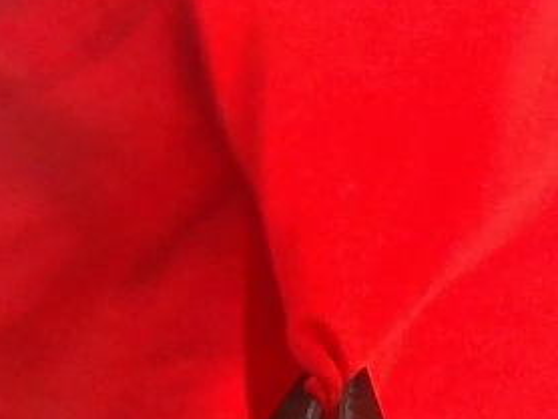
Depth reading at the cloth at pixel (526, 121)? 8.5 in
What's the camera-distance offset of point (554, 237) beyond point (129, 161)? 2.9 in
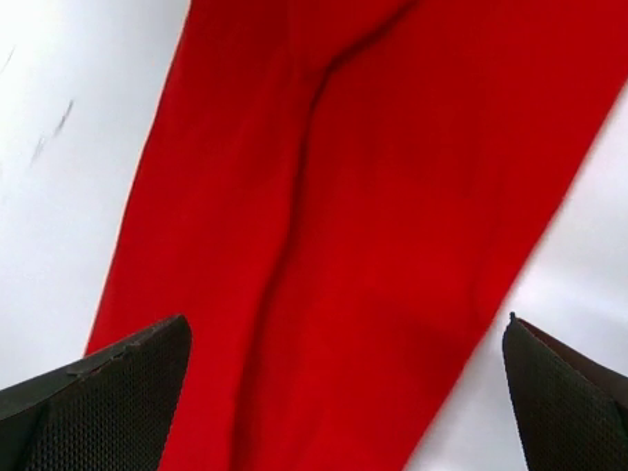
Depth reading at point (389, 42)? 10.0 in
